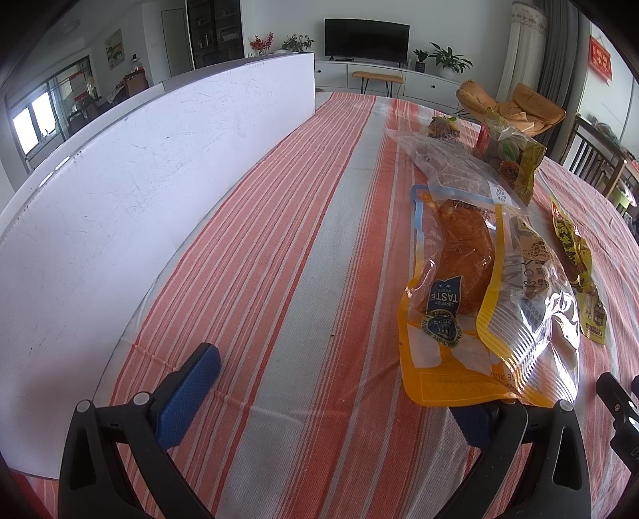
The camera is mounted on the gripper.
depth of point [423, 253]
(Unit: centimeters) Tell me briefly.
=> From where the picture was taken, point [423, 253] is about 13.7cm away.
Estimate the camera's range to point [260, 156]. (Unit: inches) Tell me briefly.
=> Point [260, 156] lies at roughly 8.6in from the camera.
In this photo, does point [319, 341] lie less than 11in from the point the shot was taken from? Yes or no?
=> yes
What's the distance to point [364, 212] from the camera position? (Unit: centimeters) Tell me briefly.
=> Point [364, 212] appears at a camera distance of 16.9cm.
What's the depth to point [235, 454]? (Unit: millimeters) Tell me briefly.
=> The distance between the lens and point [235, 454] is 81mm.
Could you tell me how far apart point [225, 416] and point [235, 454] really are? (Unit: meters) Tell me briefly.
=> The straight-line distance between point [225, 416] and point [235, 454] is 0.019m.
